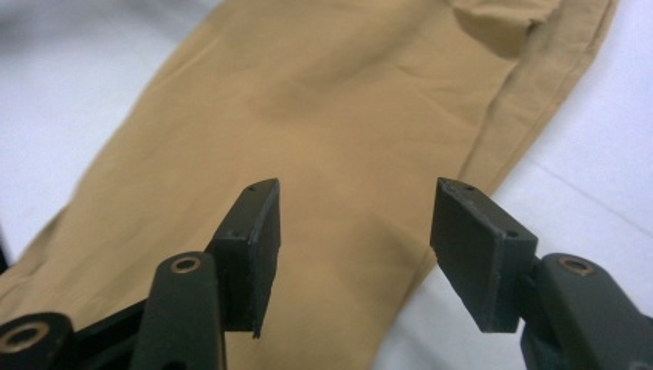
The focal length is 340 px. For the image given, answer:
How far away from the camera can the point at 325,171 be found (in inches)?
6.11

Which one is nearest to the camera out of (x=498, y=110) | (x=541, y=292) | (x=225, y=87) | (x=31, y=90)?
(x=541, y=292)

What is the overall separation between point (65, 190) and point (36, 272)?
0.04 meters

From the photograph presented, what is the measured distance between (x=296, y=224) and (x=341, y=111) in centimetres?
6.1

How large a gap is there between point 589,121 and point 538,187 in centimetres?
4.4

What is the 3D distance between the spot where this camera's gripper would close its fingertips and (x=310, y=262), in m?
0.04

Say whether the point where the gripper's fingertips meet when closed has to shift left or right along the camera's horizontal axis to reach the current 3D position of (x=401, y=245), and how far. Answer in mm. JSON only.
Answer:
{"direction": "right", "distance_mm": 22}

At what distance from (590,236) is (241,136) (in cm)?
15.6

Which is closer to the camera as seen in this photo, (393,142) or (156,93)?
(393,142)

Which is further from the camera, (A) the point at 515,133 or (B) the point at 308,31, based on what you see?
(B) the point at 308,31

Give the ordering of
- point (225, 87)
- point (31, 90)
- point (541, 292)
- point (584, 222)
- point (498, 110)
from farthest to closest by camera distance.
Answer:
1. point (31, 90)
2. point (225, 87)
3. point (498, 110)
4. point (584, 222)
5. point (541, 292)

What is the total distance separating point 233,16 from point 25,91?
0.14 m

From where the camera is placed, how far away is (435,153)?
0.496 feet

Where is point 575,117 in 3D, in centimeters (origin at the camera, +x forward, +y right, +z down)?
(15.3, 11.5, -3.1)

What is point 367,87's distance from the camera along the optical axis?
0.567 ft

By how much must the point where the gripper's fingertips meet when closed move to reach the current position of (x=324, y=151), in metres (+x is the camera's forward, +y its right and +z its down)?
(0.047, -0.010, -0.022)

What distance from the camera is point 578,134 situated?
0.488 feet

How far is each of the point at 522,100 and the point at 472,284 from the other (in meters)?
0.11

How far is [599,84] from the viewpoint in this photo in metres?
0.16

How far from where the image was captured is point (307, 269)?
0.14m

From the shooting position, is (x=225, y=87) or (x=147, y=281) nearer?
(x=147, y=281)

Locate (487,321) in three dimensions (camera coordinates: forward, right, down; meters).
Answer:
(0.073, 0.035, 0.030)

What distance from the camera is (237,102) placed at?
0.582 feet

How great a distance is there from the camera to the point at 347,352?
0.12 m

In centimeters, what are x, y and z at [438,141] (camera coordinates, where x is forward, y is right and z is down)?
(15.4, 5.2, -2.0)

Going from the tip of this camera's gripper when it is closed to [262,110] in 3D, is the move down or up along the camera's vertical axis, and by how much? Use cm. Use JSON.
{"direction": "up", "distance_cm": 4.5}

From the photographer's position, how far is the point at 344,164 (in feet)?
0.51
